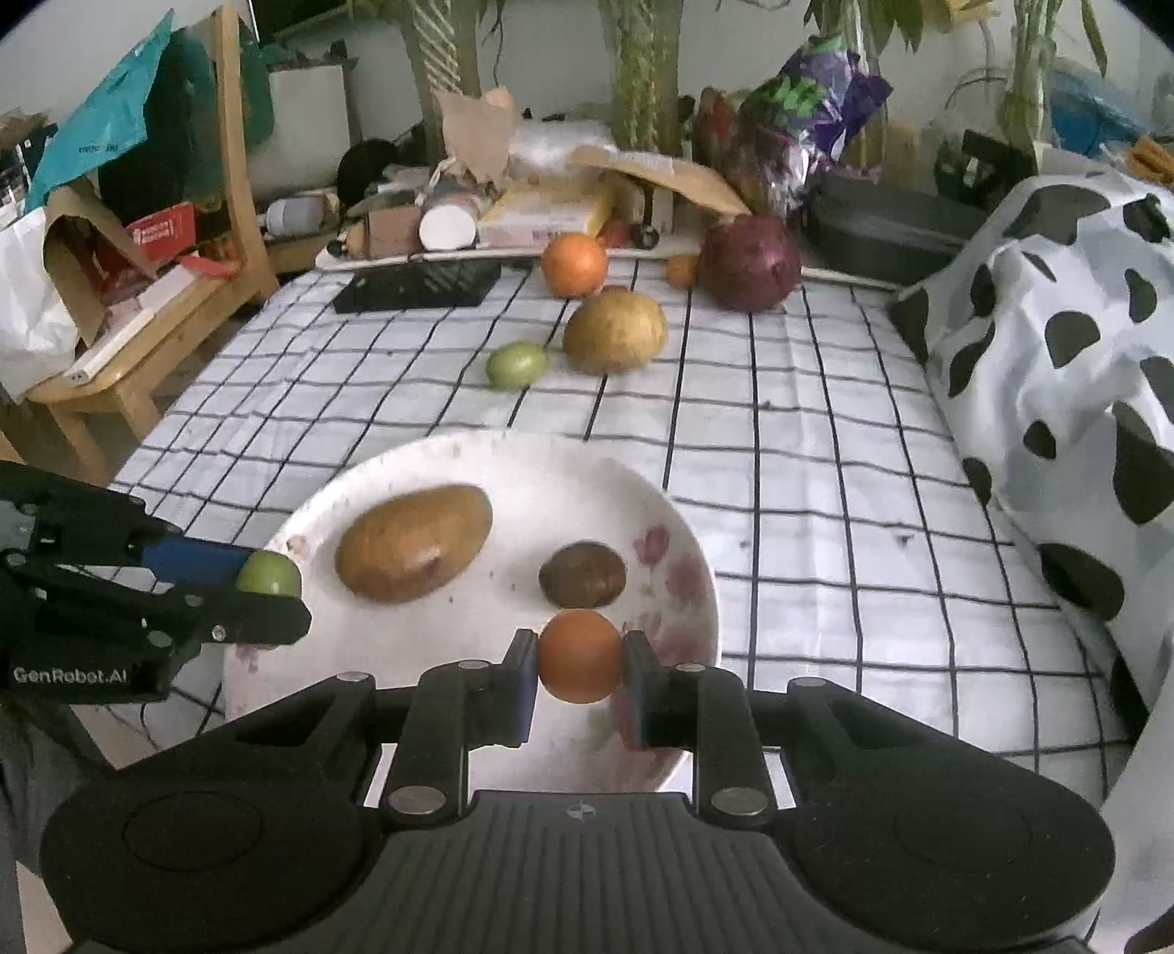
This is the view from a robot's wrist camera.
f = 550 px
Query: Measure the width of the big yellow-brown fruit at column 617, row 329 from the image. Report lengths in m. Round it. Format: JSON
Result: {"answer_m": 0.06}
